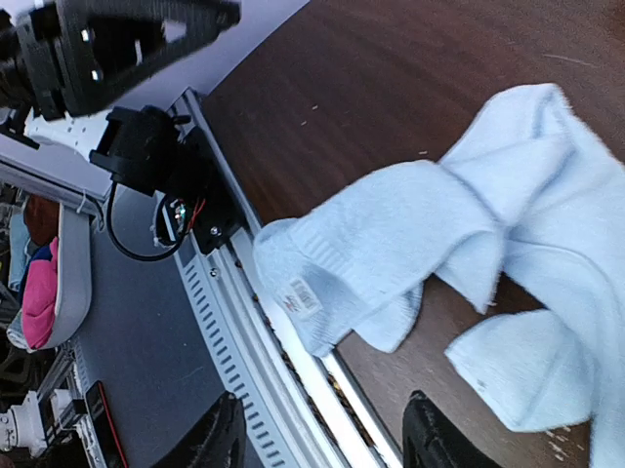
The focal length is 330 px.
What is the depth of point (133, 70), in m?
0.128
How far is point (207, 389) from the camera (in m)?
0.319
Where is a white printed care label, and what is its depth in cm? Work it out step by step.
Location: (298, 297)
Edge pixels: (288, 285), (310, 314)
Span in the image = sqrt((310 - 288)^2 + (314 - 285)^2) = 36 px
True span: about 2.7 cm
Depth = focal length * true span / span in the image = 330 * 2.7 / 36 = 24.8 cm
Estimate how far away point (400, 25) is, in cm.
32.9
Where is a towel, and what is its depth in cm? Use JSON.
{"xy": [521, 200], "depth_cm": 18.5}
